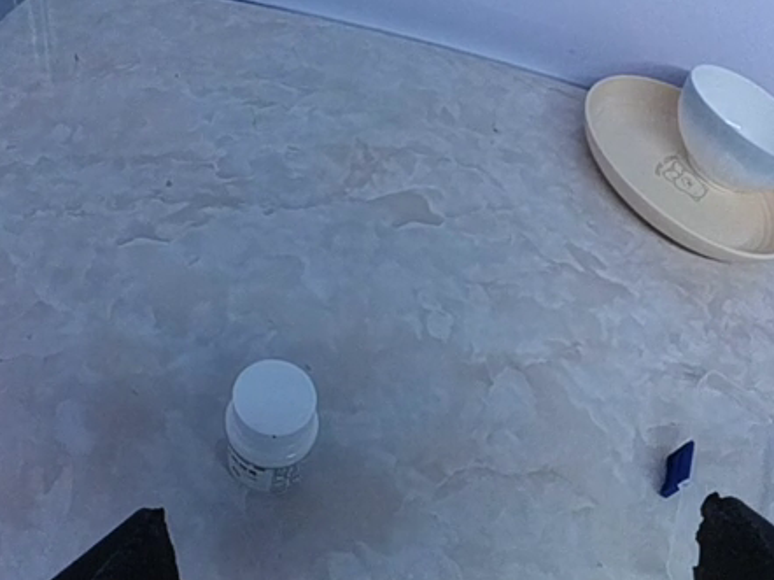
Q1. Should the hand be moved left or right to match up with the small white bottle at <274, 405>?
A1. I'd say left.

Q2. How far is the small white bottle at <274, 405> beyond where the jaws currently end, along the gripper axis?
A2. About 8.8 centimetres, forward only.

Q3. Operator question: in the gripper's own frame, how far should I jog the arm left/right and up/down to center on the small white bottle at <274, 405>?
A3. It's 5.2 centimetres left and 4.7 centimetres down.

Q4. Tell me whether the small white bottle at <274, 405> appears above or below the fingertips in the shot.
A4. The small white bottle at <274, 405> appears above the fingertips in the shot.

